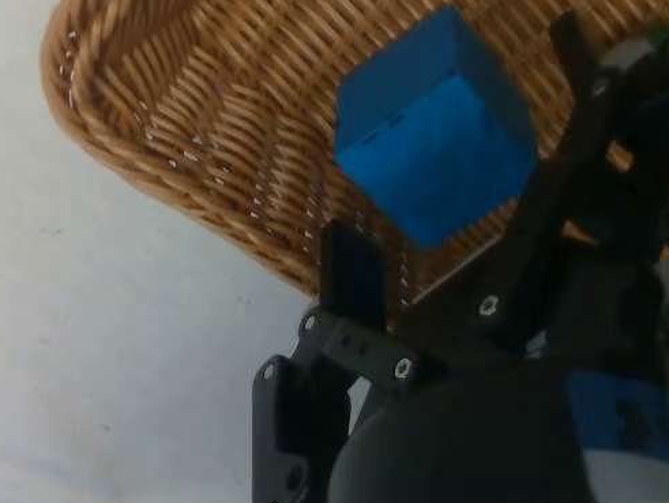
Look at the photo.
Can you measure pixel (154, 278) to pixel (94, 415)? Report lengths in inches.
4.3 in.
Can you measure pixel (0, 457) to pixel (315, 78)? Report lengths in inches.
12.2 in.
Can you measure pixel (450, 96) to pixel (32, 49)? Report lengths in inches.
6.5 in.
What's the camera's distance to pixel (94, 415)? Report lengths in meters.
0.456 m.
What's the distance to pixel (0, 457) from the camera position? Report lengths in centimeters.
48.1 cm.
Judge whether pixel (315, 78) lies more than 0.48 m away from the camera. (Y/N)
N.
